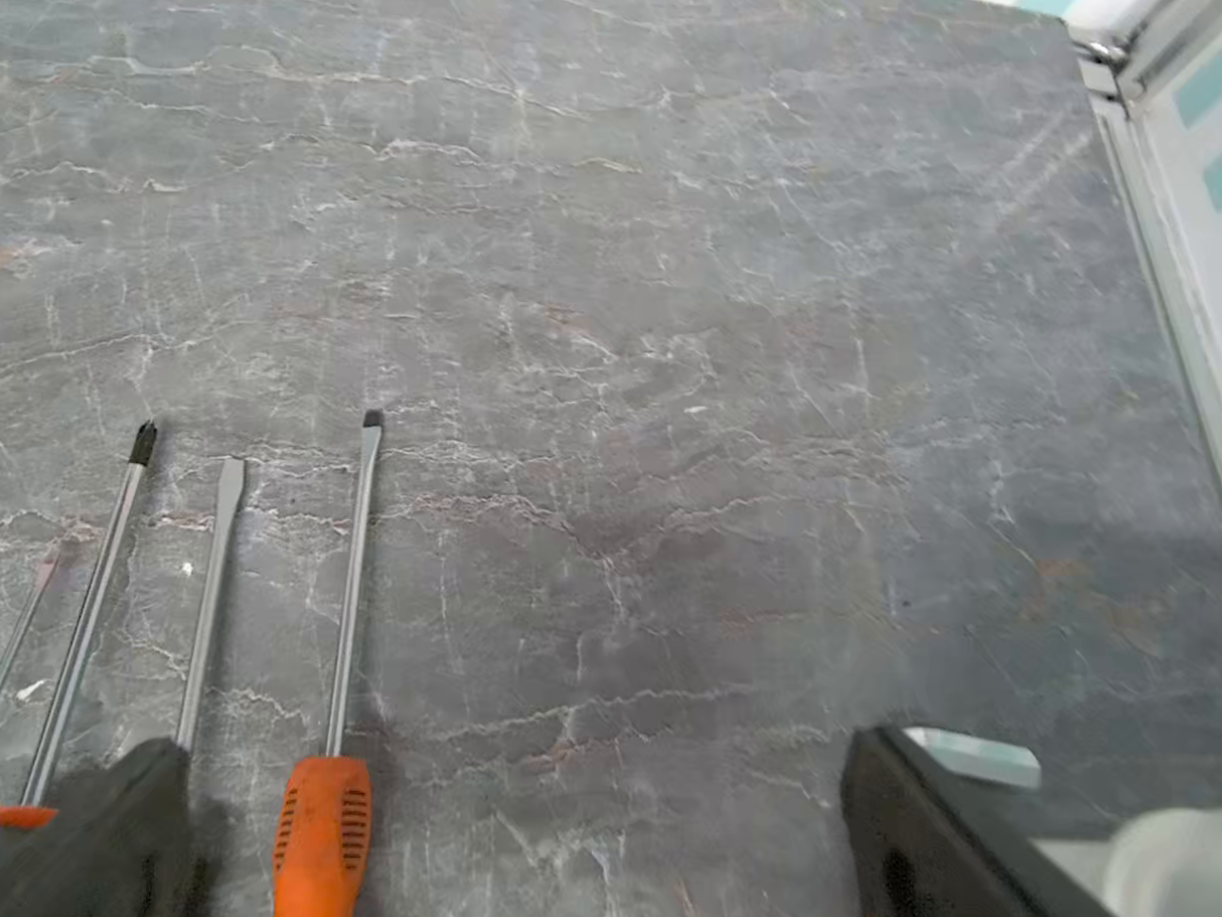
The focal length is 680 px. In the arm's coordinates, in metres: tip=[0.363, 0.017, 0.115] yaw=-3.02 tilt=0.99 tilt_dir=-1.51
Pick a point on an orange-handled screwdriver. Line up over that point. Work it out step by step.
Orange-handled screwdriver: at (314, 864)
Where the gripper would land: (477, 806)
Error right in the image ≈ -0.039 m
Error up in the image ≈ -0.012 m
Image right, in the arm's axes = (cos(yaw), sin(yaw)) = (cos(-3.02), sin(-3.02)) = (-0.993, -0.121)
Image up, in the arm's axes = (-sin(yaw), cos(yaw)) = (0.121, -0.993)
Move = error right × image right + error up × image up = -0.039 × (-0.993, -0.121) + (-0.012) × (0.121, -0.993) = (0.037, 0.017) m
Target = tip + move = (0.363, 0.017) + (0.037, 0.017) = (0.400, 0.034) m
Length of the move = √(0.037² + 0.017²) = 0.041 m
Lined up before the move (within 0.02 m)? 0.041 ≥ 0.02, so no
